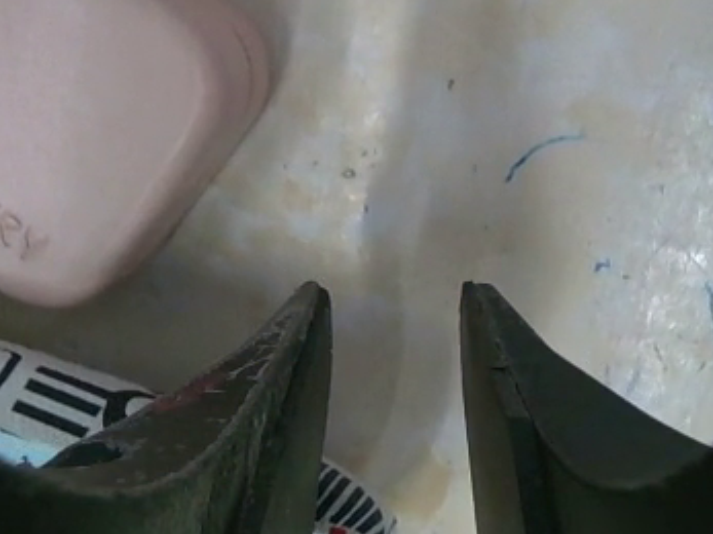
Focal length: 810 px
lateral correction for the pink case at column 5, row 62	Left 69 millimetres
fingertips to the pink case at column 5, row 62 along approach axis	28 millimetres
